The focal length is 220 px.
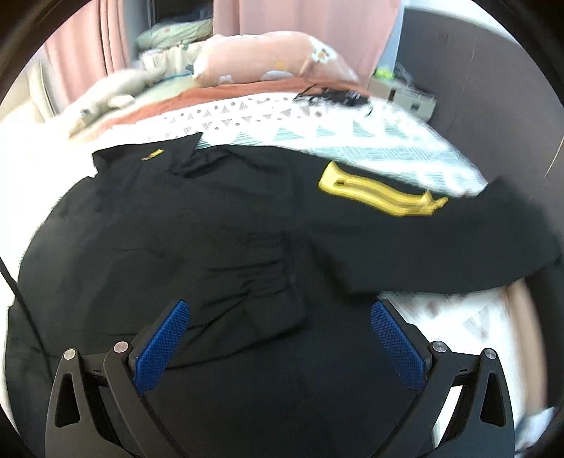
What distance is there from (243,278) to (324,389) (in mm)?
139

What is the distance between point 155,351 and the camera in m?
0.069

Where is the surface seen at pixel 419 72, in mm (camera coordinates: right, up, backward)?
(1041, 1220, -1051)

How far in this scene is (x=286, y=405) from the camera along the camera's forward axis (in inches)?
5.99

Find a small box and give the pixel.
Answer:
(405, 92)

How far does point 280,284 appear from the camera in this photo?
22.9 cm

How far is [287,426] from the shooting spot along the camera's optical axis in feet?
0.456

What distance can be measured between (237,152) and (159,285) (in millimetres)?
285

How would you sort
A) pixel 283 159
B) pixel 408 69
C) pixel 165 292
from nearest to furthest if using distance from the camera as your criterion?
pixel 165 292 < pixel 283 159 < pixel 408 69

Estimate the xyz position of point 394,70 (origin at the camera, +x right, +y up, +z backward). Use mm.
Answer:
(953, 1370, -1259)

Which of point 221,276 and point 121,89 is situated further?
point 121,89

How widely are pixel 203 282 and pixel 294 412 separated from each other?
15.9cm

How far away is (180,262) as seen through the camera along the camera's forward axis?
0.238 meters

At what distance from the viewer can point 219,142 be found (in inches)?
17.91

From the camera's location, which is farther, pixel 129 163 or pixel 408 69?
pixel 408 69

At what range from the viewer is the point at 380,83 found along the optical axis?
3.548ft

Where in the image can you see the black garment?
(211,240)

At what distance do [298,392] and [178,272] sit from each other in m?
0.176

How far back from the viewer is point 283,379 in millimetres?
168
